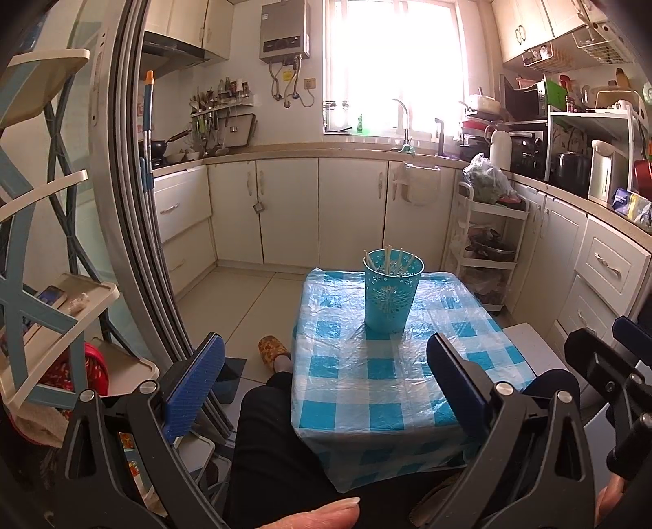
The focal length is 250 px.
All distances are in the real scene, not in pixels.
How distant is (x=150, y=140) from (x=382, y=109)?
5.330 ft

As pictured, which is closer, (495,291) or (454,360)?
(454,360)

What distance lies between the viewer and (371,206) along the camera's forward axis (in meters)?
1.302

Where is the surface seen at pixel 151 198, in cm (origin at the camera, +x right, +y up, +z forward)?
(-41.2, 15.9, 48.0)

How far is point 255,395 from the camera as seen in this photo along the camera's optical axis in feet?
1.332

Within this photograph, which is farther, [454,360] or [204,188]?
[204,188]

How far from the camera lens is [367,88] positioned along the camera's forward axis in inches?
58.42

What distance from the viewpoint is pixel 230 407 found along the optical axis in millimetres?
754

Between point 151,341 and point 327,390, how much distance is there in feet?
1.193

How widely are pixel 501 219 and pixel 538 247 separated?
0.345 meters

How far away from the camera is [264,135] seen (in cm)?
169.4

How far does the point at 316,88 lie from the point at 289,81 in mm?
208

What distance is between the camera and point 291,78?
1.459 metres

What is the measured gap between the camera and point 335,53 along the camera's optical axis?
1388 millimetres

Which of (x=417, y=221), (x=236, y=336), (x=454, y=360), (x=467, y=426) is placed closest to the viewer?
(x=467, y=426)

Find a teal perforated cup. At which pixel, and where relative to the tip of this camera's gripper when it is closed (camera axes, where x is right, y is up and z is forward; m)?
(392, 294), offset (0.134, -0.023, 0.346)

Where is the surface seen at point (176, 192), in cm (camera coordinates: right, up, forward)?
(-77.4, 37.9, 111.5)

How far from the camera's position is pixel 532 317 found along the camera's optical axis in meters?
0.853
